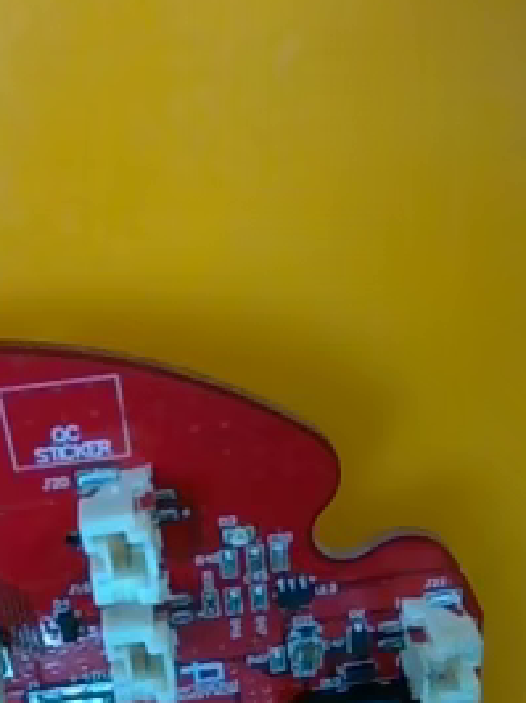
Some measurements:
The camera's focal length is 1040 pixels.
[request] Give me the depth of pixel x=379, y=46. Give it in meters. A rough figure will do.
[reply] Approximately 0.09 m.
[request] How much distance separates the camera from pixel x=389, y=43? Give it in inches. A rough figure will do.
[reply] 4 in from the camera.
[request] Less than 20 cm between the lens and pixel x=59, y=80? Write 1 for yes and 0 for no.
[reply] 1
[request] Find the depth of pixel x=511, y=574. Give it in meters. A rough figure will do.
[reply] 0.11 m from the camera.
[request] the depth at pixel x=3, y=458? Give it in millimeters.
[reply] About 83 mm from the camera.
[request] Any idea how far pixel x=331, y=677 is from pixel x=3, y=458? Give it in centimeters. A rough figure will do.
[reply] About 4 cm, straight-line.
